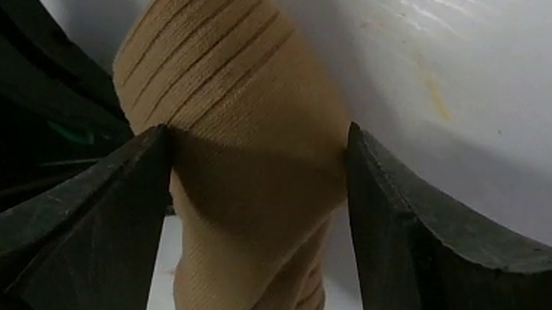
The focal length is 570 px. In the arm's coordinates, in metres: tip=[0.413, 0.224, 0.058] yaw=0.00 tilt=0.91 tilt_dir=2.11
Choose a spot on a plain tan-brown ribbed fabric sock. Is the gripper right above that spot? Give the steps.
Plain tan-brown ribbed fabric sock: at (214, 63)
Going straight down, the gripper lands at: (256, 142)
Gap right in the image ≈ -0.010 m
Gap up in the image ≈ 0.020 m
Image right, in the arm's axes = (cos(yaw), sin(yaw)) = (cos(0.00), sin(0.00)) = (1.000, 0.000)
Image up, in the arm's axes = (-sin(yaw), cos(yaw)) = (0.000, 1.000)
Move = gap right * image right + gap up * image up = -0.010 * (1.000, 0.000) + 0.020 * (0.000, 1.000) = (-0.010, 0.020) m
Goal = tip + move = (0.413, 0.224) + (-0.010, 0.020) = (0.403, 0.244) m
Distance to move = sqrt((-0.010)^2 + 0.020^2) = 0.022 m
Lined up (within 0.02 m)? 0.022 >= 0.02, so no
